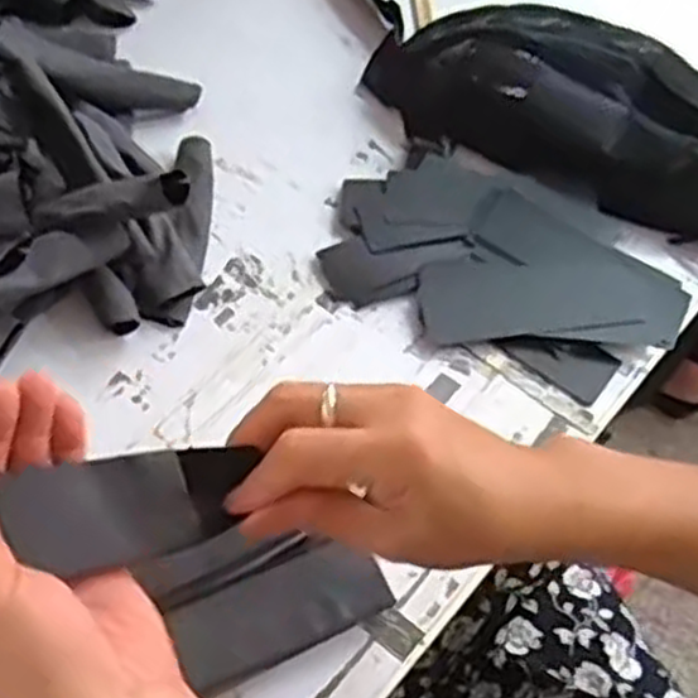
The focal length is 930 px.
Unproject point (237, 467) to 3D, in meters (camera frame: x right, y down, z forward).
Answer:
(-0.045, 0.048, 0.373)

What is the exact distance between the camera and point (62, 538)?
34.9cm

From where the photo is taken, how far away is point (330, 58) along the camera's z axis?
78.7 centimetres

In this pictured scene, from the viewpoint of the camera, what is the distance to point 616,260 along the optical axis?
26.77 inches

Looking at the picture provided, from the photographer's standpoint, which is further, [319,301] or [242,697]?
[319,301]

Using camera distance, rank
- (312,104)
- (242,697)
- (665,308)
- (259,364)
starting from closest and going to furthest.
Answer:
1. (242,697)
2. (259,364)
3. (665,308)
4. (312,104)

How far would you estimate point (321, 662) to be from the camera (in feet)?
1.673

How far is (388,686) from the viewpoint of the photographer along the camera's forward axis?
511 mm

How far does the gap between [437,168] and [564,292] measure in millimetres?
138

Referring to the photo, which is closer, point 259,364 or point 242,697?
point 242,697

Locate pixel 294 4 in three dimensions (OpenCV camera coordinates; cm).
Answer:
(-4.8, -29.3, 81.7)

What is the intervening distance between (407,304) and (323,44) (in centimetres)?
27.4

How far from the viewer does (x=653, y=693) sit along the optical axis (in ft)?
1.991

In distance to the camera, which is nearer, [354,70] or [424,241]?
[424,241]

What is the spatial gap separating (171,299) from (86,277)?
0.186ft

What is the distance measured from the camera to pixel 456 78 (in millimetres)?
687

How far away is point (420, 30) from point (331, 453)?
0.543 meters

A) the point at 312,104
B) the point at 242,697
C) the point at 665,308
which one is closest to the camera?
the point at 242,697

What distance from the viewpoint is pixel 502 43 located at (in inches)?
27.06

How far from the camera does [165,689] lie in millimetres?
325

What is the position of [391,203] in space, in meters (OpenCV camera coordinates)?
(0.030, -0.105, 0.691)

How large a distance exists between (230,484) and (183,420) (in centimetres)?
21.8

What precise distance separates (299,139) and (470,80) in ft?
0.431
